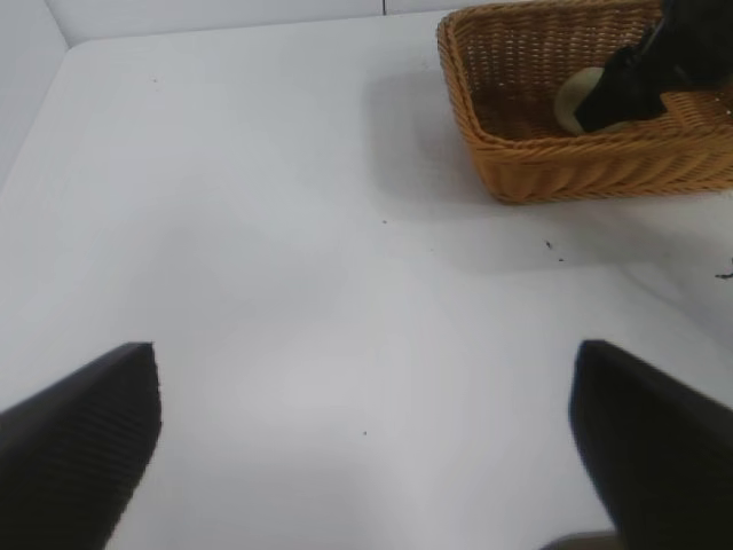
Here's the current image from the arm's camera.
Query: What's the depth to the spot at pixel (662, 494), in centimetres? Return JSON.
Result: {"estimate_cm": 9.1}
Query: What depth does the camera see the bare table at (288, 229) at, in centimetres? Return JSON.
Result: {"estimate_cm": 43.5}
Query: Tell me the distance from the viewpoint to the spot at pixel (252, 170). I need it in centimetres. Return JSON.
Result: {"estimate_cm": 47.7}
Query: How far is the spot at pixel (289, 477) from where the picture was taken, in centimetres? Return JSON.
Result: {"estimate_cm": 32.7}
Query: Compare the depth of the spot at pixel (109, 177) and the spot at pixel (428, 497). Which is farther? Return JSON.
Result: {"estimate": "spot at pixel (109, 177)"}
